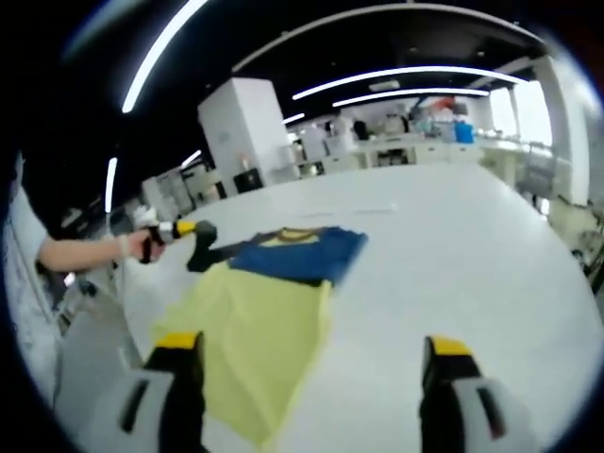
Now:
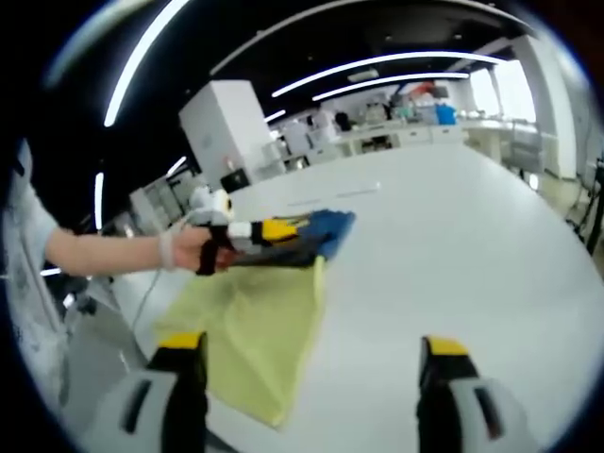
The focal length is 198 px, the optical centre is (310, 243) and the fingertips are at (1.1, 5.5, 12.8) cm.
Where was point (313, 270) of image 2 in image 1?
[320, 289]
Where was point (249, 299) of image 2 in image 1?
[250, 314]
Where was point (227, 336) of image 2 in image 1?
[224, 350]
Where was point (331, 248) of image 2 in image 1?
[340, 269]
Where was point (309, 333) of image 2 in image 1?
[308, 357]
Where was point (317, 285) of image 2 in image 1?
[322, 306]
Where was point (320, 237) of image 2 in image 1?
[329, 256]
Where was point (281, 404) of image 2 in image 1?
[273, 427]
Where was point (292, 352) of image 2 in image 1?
[289, 375]
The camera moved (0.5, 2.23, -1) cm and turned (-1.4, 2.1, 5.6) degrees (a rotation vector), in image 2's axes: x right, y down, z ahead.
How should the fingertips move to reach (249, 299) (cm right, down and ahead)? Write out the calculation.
Same point in image 1: (250, 314)
Lens distortion: too large to triangulate
Depth ≈ 29.8 cm
Right of the camera ≈ -9.8 cm
Down from the camera ≈ 8.9 cm
From the fingertips = (right, down, depth) - fingertips = (-9.8, 8.9, 29.8) - (1.1, 5.5, 12.8) = (-10.9, 3.4, 17.0) cm
Between the fingers? no
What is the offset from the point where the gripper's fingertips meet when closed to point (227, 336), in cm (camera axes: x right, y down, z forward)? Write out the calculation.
Same point in image 1: (224, 350)
Lens distortion: too large to triangulate
Depth ≈ 24.3 cm
Right of the camera ≈ -11.8 cm
Down from the camera ≈ 13.2 cm
From the fingertips = (right, down, depth) - fingertips = (-11.8, 13.2, 24.3) - (1.1, 5.5, 12.8) = (-12.9, 7.7, 11.5) cm
Between the fingers? no
